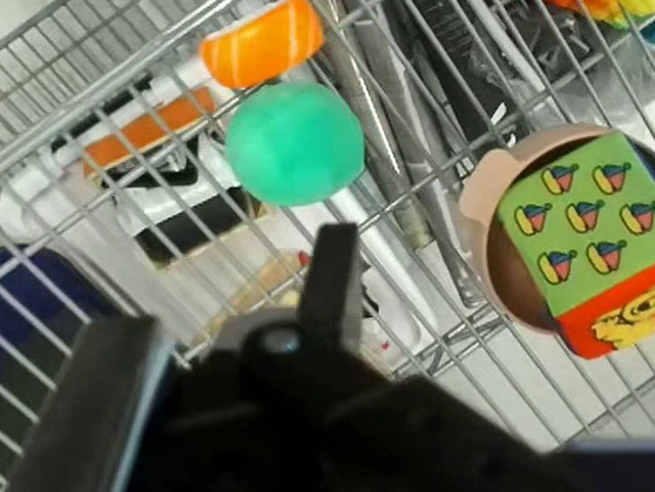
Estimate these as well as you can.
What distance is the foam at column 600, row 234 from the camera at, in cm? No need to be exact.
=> about 43 cm
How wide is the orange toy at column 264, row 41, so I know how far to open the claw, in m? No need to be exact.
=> about 0.03 m
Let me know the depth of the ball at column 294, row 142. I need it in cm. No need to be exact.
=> about 40 cm
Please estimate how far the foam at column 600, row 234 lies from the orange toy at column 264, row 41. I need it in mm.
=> about 190 mm
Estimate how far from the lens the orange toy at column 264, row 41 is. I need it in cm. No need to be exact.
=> about 42 cm
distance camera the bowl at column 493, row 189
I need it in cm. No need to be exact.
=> about 45 cm
